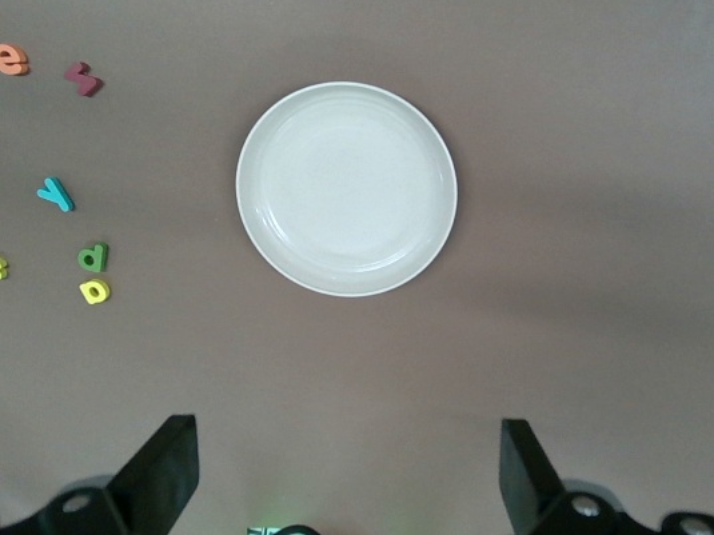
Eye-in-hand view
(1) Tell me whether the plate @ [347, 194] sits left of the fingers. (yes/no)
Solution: Yes.
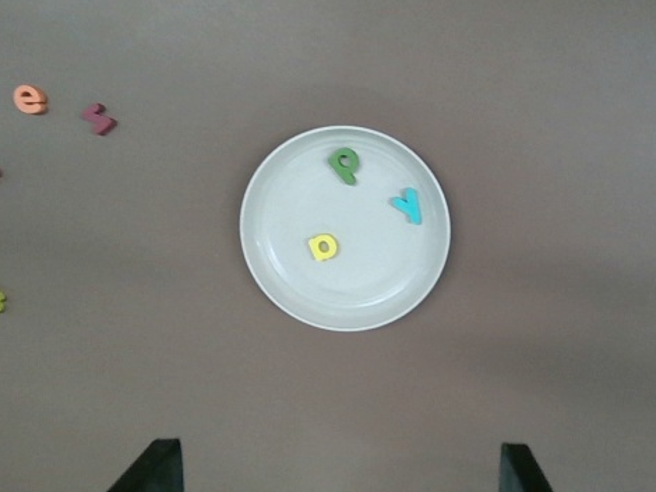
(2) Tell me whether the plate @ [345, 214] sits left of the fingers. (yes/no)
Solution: Yes.
